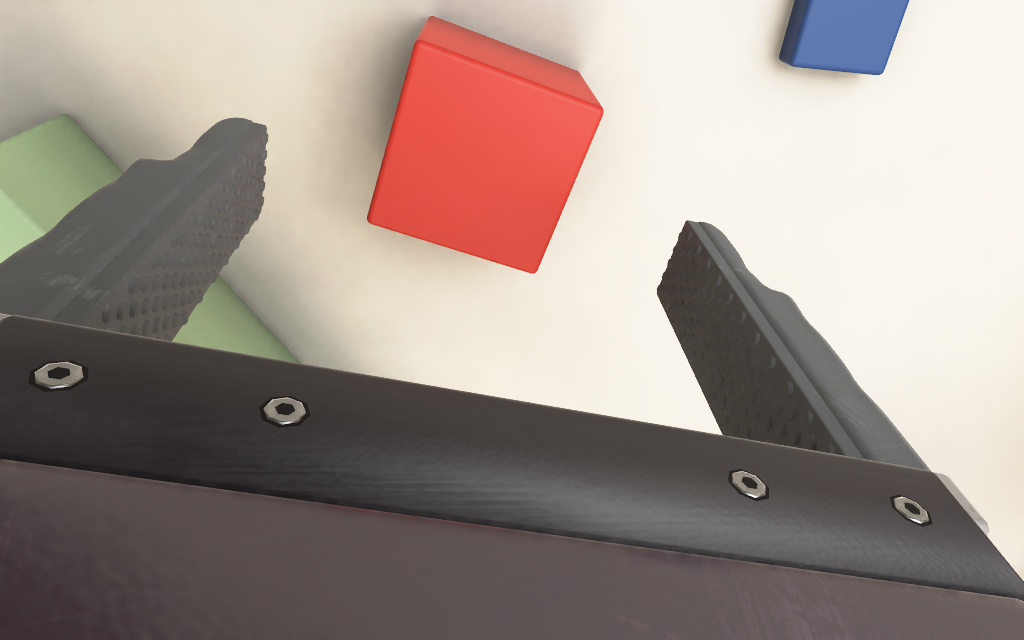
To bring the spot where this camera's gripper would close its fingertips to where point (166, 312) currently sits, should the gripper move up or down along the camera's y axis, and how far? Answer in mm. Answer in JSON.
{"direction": "down", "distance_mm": 27}

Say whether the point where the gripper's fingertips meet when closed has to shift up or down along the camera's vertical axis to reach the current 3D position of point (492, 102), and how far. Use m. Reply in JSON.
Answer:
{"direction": "up", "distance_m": 0.037}

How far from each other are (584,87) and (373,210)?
8.1cm

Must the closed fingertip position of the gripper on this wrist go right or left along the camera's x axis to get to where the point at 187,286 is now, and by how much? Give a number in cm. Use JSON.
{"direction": "left", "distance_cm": 5.2}

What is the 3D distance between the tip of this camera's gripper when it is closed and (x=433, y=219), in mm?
42

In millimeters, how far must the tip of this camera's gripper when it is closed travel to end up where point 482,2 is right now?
106

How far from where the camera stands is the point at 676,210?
28.8cm

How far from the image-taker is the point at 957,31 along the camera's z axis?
0.26 m

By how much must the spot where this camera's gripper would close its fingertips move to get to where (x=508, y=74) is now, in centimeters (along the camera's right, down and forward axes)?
(0.8, -4.4, 1.7)

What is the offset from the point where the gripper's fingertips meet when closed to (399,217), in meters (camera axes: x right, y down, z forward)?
(-0.027, -0.005, 0.038)

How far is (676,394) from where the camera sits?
33.8 cm

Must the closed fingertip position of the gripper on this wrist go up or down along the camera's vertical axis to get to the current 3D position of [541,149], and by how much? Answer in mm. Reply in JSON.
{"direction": "up", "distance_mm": 25}

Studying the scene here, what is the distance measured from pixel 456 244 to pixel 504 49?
7.1cm

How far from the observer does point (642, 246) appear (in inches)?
11.66

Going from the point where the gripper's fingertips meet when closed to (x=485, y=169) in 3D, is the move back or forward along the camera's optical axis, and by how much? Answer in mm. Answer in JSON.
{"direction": "forward", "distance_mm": 31}

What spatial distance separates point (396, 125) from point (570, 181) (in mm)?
57

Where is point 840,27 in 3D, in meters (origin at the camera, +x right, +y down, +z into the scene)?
(0.116, -0.103, 0.241)

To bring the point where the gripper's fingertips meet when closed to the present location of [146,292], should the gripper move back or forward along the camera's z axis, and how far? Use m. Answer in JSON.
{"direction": "back", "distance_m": 0.076}

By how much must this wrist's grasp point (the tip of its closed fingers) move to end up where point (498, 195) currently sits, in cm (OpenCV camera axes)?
(0.5, -1.2, 3.5)

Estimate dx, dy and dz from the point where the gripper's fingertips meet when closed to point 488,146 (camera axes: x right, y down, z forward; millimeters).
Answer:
(2, -26, 27)
